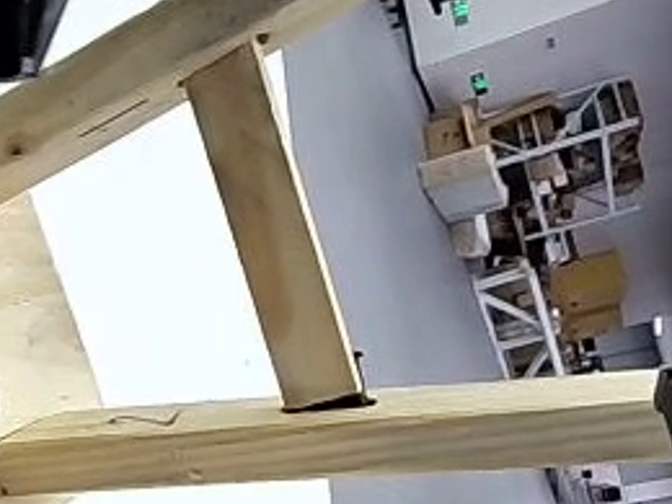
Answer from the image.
camera depth of pixel (120,213) (inches) ... 16
greater camera distance (pixel (474,435), pixel (166,337)) ... pixel (166,337)
pixel (32,16) distance from lens (inches) ... 4
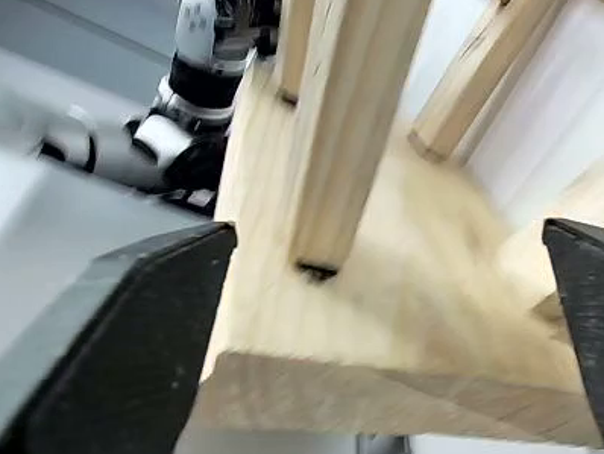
camera depth of pixel (402,354) (inches) ... 4
greater camera distance (pixel (380,322), pixel (0,116)) ... pixel (0,116)
pixel (595,349) distance from lens (inches) ... 3
